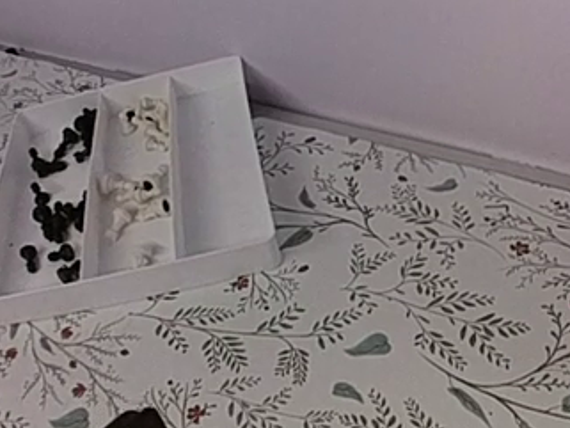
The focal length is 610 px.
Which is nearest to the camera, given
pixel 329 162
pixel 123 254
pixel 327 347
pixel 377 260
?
pixel 327 347

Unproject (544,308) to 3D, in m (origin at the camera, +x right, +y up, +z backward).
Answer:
(0.186, -0.073, -0.411)

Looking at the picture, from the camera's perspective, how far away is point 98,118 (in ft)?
2.02

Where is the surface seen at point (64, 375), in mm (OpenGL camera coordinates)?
(-173, -126, -442)

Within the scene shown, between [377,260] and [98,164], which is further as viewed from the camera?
[98,164]

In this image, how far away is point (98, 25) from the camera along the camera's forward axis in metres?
0.71

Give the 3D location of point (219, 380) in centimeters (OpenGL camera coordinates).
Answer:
(-4.9, -11.8, -41.9)

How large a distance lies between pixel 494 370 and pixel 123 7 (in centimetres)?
54.9

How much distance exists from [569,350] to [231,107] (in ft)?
1.35

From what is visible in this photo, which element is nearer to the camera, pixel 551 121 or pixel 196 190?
pixel 551 121

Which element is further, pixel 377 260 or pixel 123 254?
pixel 123 254

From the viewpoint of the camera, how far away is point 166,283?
0.47m

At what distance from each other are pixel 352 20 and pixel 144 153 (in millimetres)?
246

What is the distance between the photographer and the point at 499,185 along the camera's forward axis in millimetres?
497

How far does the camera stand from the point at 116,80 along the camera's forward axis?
706mm

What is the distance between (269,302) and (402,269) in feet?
0.34

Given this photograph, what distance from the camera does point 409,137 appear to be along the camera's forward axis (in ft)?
1.90

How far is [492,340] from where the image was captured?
403 mm

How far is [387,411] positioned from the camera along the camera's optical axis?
382mm

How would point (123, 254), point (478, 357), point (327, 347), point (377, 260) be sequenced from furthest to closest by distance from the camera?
point (123, 254), point (377, 260), point (327, 347), point (478, 357)

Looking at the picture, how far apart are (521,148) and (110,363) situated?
0.40m

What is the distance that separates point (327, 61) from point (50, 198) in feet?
1.01

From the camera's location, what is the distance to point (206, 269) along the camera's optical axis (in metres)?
0.47
